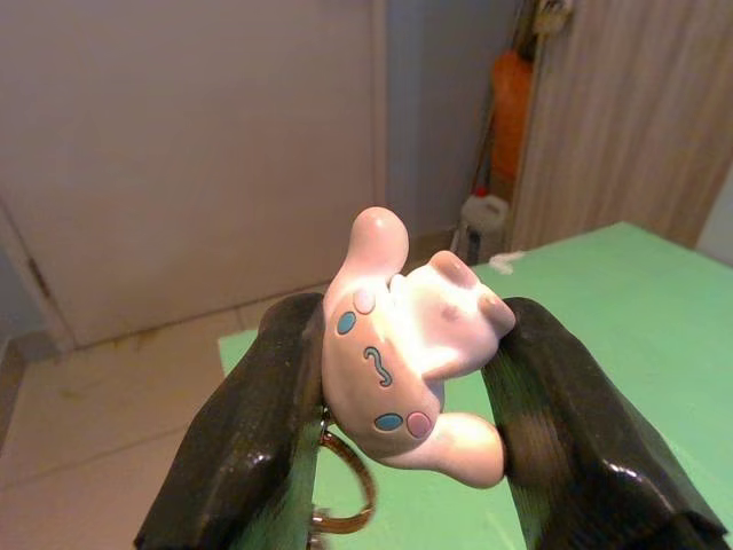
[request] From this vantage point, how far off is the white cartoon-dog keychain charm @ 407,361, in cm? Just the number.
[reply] 7.4
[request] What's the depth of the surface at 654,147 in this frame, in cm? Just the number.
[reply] 74.5
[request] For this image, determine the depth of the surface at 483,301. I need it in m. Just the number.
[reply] 0.078
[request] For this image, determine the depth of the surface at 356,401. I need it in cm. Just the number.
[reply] 7.4
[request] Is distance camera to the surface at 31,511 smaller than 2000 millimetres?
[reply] yes
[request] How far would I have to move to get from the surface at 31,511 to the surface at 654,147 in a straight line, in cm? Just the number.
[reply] 121.5
